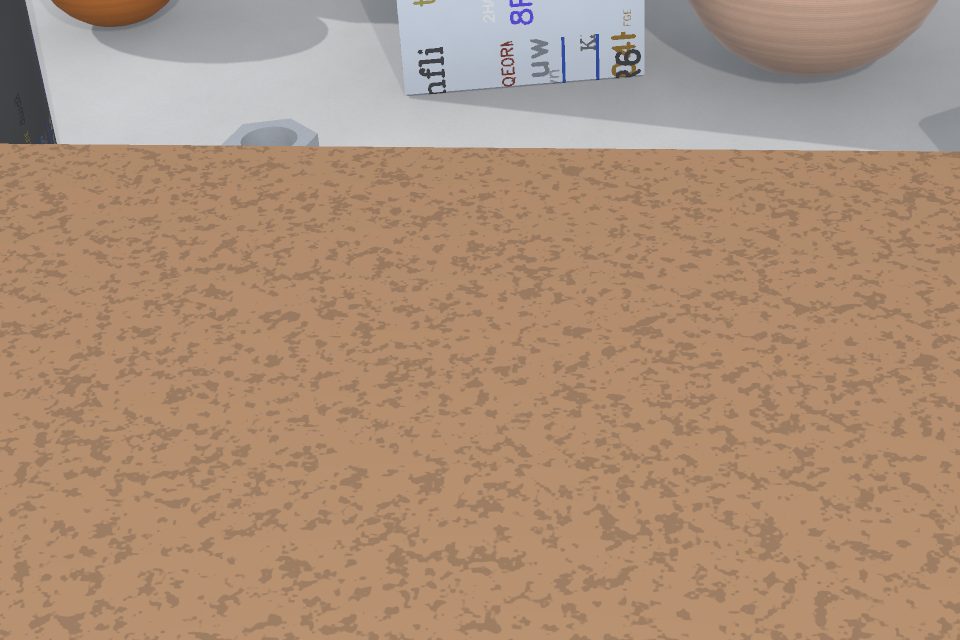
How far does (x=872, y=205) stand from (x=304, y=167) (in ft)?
0.237

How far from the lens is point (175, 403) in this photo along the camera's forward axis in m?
0.172

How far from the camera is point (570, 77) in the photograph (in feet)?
1.353

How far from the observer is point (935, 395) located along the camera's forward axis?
0.545 feet

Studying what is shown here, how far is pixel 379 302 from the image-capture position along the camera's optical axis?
0.186 metres

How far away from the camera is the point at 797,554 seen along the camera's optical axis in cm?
14.7

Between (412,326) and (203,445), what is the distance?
29 millimetres

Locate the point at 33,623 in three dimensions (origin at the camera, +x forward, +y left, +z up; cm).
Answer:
(14.6, 3.9, -2.7)

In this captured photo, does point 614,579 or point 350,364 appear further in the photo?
point 350,364

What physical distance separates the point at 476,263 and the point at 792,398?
4.3 centimetres

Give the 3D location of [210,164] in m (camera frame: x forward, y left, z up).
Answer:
(0.217, 0.035, 0.020)

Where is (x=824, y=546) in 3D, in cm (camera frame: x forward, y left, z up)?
(14.8, -3.1, -2.0)

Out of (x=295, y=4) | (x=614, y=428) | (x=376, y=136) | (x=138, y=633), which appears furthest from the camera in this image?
(x=295, y=4)

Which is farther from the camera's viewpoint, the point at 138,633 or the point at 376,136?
the point at 376,136

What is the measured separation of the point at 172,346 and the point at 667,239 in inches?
2.31

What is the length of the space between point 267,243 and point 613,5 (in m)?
0.223

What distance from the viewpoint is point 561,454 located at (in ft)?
0.529

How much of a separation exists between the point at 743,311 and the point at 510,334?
26 millimetres

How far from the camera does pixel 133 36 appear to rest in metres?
0.454

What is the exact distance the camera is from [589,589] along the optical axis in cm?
14.5

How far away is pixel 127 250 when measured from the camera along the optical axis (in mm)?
199

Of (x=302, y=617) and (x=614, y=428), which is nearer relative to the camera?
(x=302, y=617)

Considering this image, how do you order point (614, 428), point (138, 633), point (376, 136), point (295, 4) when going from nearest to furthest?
point (138, 633) → point (614, 428) → point (376, 136) → point (295, 4)
